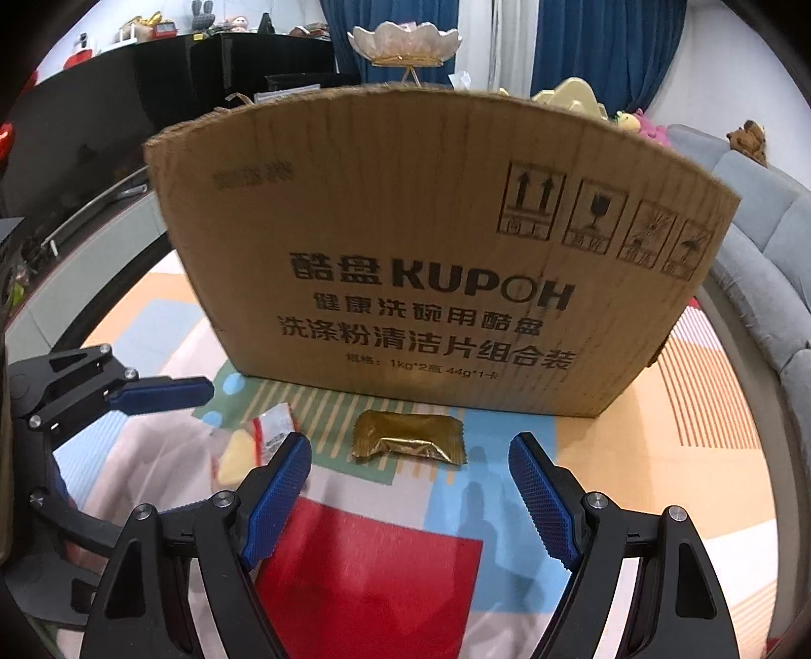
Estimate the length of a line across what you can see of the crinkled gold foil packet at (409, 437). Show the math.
Real size: about 5.7 cm
Opposite edges: (353, 435), (464, 439)
Apparent size = sqrt((464 - 353)^2 + (439 - 435)^2) = 111 px
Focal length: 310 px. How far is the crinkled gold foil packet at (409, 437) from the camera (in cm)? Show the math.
Distance = focal length * real size / apparent size = 310 * 5.7 / 111 = 15.9 cm
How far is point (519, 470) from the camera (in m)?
0.11
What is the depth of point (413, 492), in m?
0.14
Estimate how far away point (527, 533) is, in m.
0.12
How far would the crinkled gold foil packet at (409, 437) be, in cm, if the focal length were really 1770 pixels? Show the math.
Distance = focal length * real size / apparent size = 1770 * 5.7 / 111 = 90.9 cm
